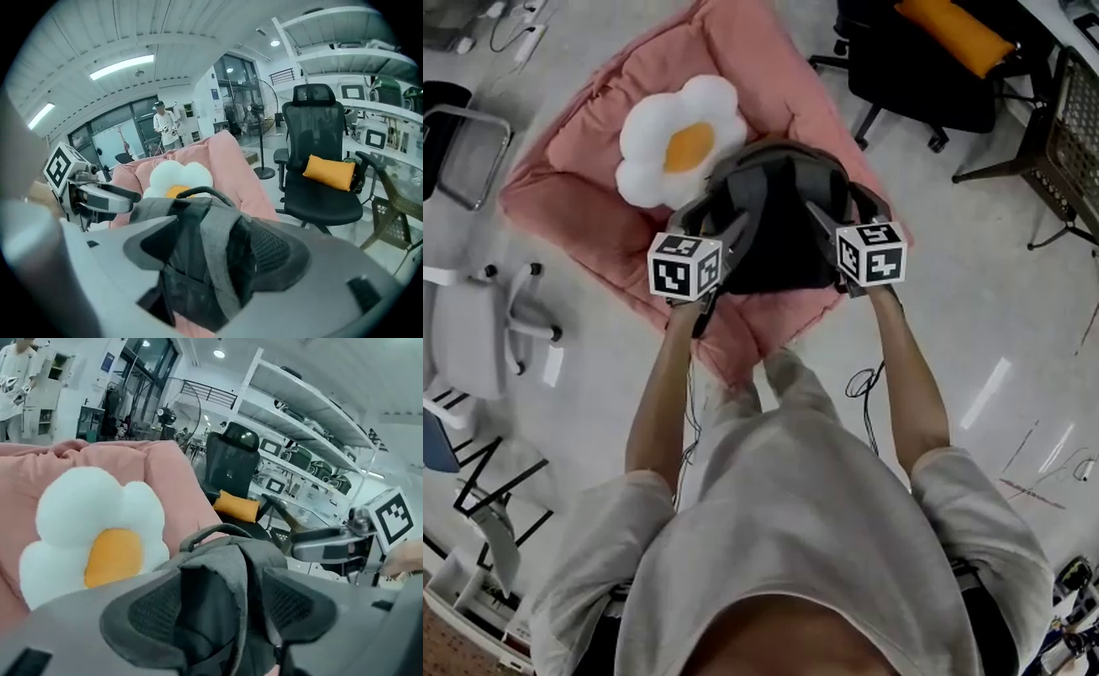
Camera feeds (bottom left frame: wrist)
3D distance between the point at (142,404) and the point at (338,512) (m): 6.85
3D distance between the point at (207,425) and the point at (284,413) (m): 6.56
3D distance between the point at (121,540) and the point at (244,436) (m): 1.12
